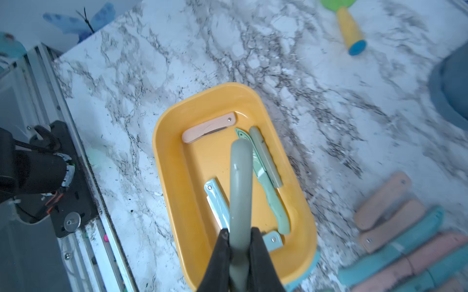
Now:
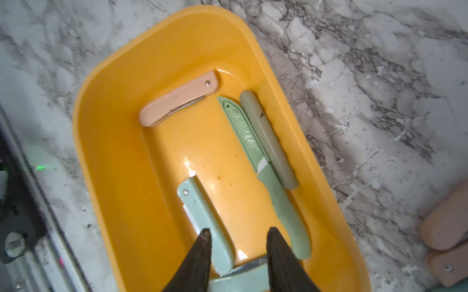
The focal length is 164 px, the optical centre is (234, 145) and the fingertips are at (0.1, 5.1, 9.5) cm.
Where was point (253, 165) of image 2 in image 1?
[255, 172]
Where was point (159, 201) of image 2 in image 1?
[190, 192]
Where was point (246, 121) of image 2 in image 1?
[252, 145]
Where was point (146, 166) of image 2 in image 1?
[183, 168]
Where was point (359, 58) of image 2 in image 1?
[320, 113]
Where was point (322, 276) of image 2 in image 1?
[297, 247]
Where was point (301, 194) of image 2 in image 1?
[284, 191]
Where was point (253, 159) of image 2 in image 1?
[255, 168]
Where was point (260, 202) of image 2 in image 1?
[258, 196]
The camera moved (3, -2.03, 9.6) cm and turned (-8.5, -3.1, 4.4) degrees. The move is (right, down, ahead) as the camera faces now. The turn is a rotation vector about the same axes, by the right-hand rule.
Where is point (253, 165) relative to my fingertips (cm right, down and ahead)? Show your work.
Match in image 1: (255, 172)
Lens distortion: small, but non-square pixels can throw off triangulation
Depth ≈ 16.0 cm
Right of the camera ≈ 1.8 cm
Down from the camera ≈ 1.8 cm
Offset = (right, down, depth) − fingertips = (1.8, 1.8, 16.0) − (0.1, 5.1, 9.5) = (1.7, -3.3, 6.5) cm
Between the fingers? no
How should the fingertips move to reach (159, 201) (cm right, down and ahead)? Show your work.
Match in image 1: (190, 192)
Lens distortion: small
Corrected for the turn = (190, 192) rotated by (8.5, 3.1, -4.4) degrees = (203, 169)
Disparity in x = 203 − 159 = 44 px
Pixels from centre = 203 − 234 = -31 px
Depth = (focal length × move right − pixels from centre × move ahead) / disparity = (164 × 3 − (-31) × 9.6) / 44 = (492 − (-297.6)) / 44 = 789.6 / 44 = 17.9 cm
Right of the camera ≈ -8.3 cm
Down from the camera ≈ 5.7 cm
Offset = (right, down, depth) − fingertips = (-8.3, 5.7, 17.9) − (0.1, 5.1, 9.5) = (-8.4, 0.6, 8.4) cm
Between the fingers? no
